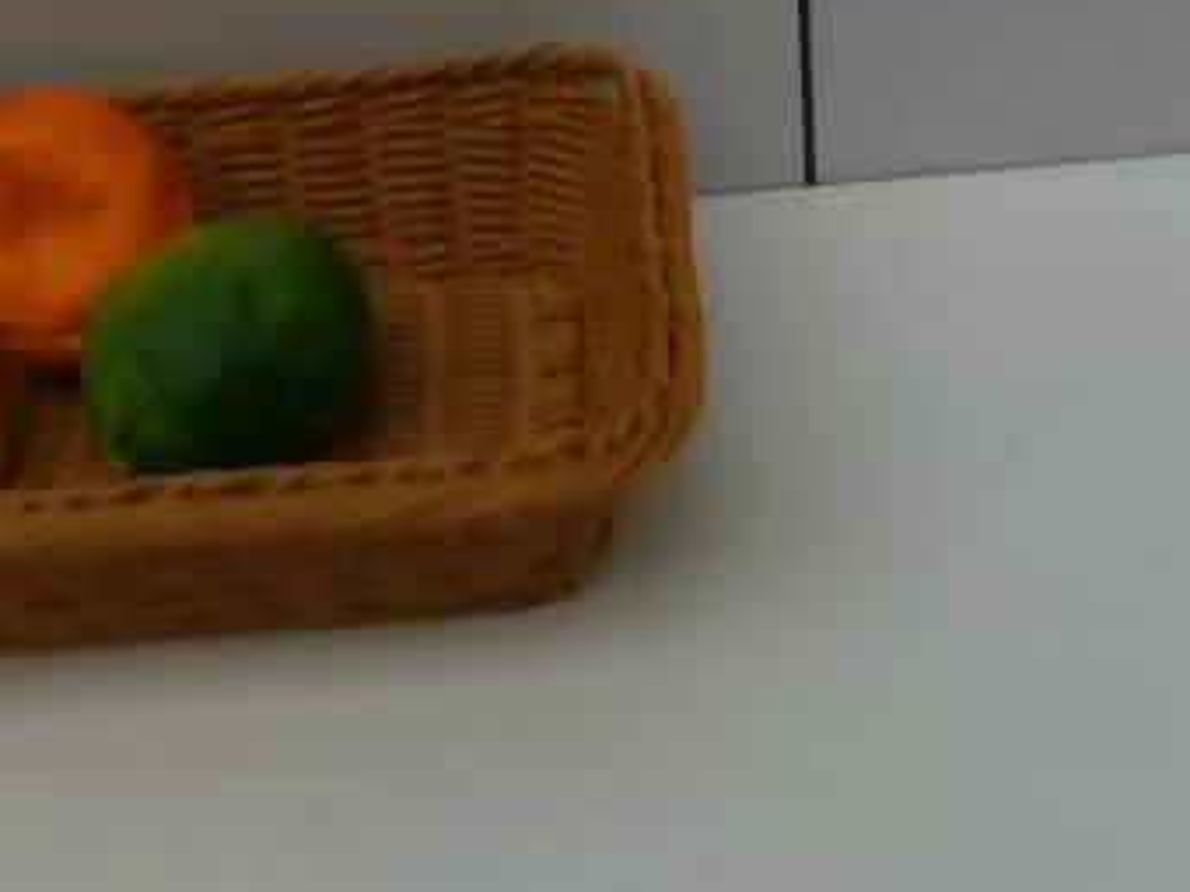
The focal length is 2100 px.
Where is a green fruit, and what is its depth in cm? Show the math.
Position in the image: (229, 348)
Edges: (87, 361), (368, 326)
Apparent size = √((368 - 87)² + (361 - 326)²) = 283 px
True size ≈ 7.2 cm
Depth = focal length × true size / apparent size = 2100 × 7.2 / 283 = 53.4 cm
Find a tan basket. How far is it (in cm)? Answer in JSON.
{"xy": [502, 190], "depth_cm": 62.9}
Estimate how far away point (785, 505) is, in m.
0.575
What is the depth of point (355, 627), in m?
0.549
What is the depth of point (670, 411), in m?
0.503
